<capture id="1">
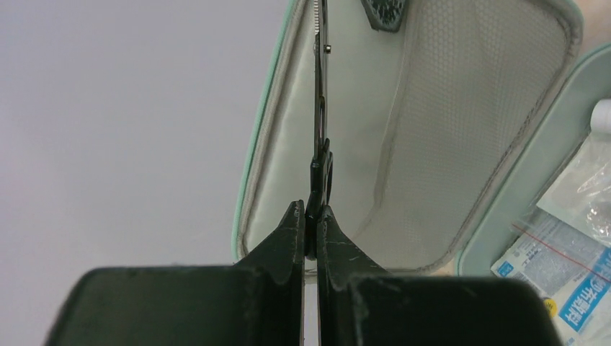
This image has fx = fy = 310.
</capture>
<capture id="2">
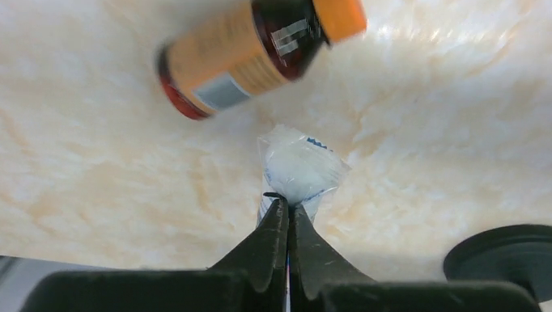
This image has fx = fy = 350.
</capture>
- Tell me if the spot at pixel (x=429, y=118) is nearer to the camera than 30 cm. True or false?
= true
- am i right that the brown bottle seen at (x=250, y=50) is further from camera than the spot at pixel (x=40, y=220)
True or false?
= false
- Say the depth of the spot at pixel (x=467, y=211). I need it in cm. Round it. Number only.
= 26
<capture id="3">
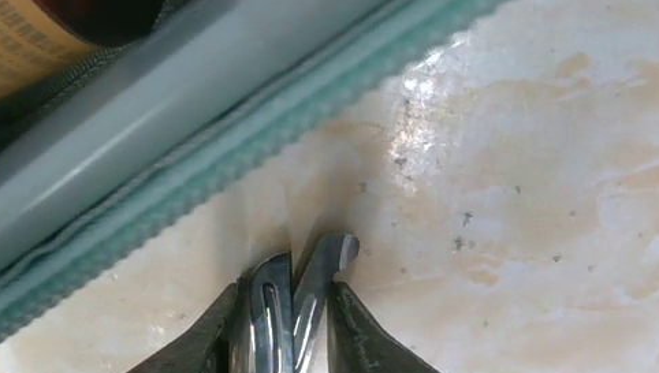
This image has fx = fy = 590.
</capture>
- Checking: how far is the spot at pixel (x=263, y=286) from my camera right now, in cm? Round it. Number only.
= 15
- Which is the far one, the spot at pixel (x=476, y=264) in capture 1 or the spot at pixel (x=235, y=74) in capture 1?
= spot at pixel (x=235, y=74) in capture 1
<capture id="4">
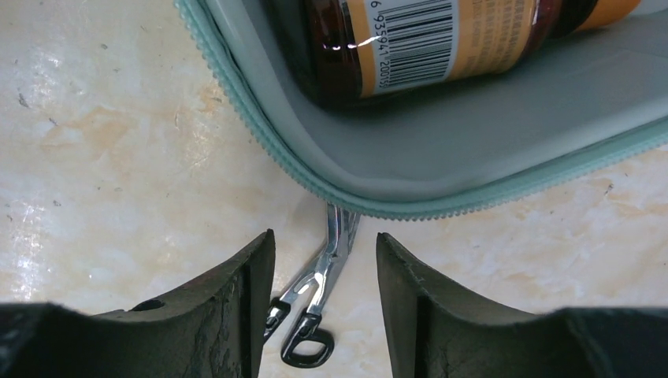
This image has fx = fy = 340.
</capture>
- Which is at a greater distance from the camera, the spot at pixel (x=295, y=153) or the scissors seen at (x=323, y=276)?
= scissors seen at (x=323, y=276)
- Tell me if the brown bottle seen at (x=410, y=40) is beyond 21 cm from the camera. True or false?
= false
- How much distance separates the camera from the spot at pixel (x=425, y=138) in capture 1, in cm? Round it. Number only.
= 23
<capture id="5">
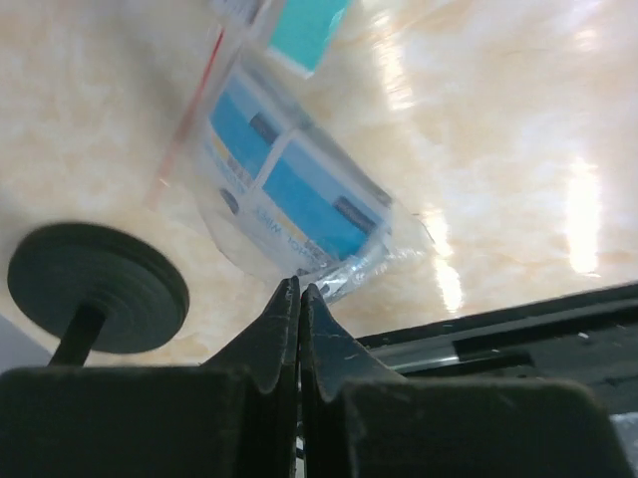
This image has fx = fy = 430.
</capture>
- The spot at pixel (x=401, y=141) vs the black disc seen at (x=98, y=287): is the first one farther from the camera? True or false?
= false
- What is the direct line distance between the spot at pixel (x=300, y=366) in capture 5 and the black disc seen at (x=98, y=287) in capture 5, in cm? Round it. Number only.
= 21
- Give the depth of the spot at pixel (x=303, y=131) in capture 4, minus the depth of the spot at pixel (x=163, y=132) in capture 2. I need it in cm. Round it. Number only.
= -19
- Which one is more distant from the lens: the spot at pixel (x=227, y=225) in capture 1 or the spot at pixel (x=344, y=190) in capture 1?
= spot at pixel (x=227, y=225) in capture 1
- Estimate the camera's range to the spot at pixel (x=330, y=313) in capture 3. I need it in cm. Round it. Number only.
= 13
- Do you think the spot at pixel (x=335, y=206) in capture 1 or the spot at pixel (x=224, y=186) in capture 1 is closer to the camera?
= spot at pixel (x=335, y=206) in capture 1
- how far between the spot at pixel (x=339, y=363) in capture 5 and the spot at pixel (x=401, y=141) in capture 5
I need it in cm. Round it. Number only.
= 15
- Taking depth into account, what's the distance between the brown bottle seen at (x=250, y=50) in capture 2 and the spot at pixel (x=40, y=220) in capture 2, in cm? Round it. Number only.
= 32
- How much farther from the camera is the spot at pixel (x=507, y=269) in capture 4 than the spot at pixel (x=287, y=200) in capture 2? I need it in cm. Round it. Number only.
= 7
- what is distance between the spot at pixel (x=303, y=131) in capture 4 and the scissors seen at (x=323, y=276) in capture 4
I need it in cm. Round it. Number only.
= 14
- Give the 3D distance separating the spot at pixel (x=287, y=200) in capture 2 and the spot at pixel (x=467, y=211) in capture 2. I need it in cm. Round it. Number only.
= 19
